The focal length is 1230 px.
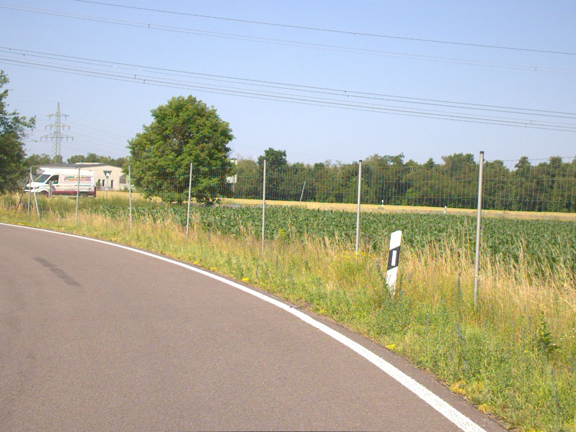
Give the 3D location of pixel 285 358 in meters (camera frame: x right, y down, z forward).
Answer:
(-0.02, 1.28, 11.17)

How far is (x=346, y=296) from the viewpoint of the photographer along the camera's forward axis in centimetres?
1535

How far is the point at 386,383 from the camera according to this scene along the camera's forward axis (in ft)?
32.1

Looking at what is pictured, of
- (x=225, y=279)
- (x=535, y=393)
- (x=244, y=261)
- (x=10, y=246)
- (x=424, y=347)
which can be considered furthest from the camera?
(x=10, y=246)

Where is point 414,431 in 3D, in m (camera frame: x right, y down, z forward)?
(0.81, 1.37, 7.87)

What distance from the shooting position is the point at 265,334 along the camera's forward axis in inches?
514

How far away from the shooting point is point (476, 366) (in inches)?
385

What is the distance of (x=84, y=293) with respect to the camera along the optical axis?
57.9ft

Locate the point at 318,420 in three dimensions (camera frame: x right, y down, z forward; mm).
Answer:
(206, 1357, 8240)

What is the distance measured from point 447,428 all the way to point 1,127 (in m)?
63.0

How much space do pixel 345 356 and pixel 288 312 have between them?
11.9 ft

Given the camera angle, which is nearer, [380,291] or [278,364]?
[278,364]

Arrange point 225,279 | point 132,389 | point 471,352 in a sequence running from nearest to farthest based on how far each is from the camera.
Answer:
point 132,389 < point 471,352 < point 225,279

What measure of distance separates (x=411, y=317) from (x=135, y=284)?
7291 millimetres

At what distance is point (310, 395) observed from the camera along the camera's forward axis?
9.26 metres

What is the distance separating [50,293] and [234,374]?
25.5 feet

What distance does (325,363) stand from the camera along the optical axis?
10.9 meters

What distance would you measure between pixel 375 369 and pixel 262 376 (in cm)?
99

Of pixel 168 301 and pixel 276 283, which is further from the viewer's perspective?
pixel 276 283

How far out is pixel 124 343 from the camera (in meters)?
12.3

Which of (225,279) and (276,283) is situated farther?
(225,279)

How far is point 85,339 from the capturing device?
41.5 ft

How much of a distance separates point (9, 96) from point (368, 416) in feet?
206
